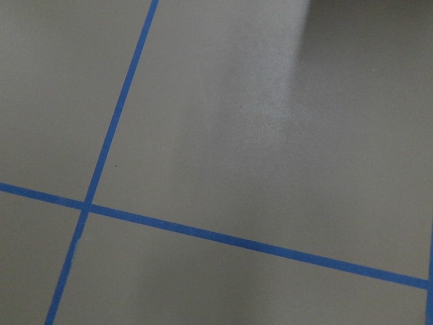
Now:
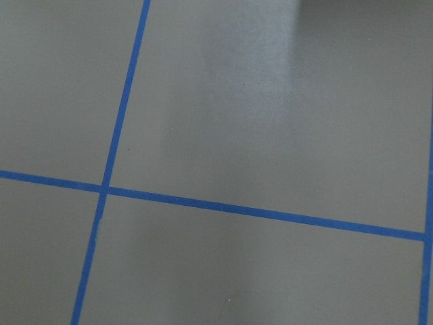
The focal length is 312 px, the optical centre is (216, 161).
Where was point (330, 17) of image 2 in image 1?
[334, 45]
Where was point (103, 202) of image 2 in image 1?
[84, 220]
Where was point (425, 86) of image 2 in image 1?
[430, 120]
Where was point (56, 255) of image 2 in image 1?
[27, 275]
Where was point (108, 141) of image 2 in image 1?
[95, 155]
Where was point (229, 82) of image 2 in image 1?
[226, 104]
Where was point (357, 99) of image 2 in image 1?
[359, 129]
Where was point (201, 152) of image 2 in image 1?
[192, 174]
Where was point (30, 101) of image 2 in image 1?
[18, 109]
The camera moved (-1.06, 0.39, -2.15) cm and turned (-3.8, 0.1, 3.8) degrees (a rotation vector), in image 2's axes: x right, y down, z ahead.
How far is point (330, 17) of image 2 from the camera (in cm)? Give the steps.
Match in image 1: (334, 45)
Lens distortion: small
With the camera's turn undone = (334, 45) rotated by (3.8, -0.1, -3.8) degrees = (328, 13)
Shift in y = 13 − 17 = -4 px, too small to triangulate
Depth ≈ 42.6 cm
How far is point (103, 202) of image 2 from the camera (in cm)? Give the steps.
Match in image 1: (84, 220)
Lens distortion: small
With the camera's turn undone = (84, 220) rotated by (3.8, -0.1, -3.8) degrees = (88, 207)
Shift in x = 88 − 103 = -15 px
Pixels from centre = 88 − 216 = -128 px
Depth = (focal length × move right − pixels from centre × move ahead) / shift = (312 × (-1.06) − (-128) × (-2.15)) / (-15) = (-330.72 − 275.2) / (-15) = -605.92 / (-15) = 40.4 cm
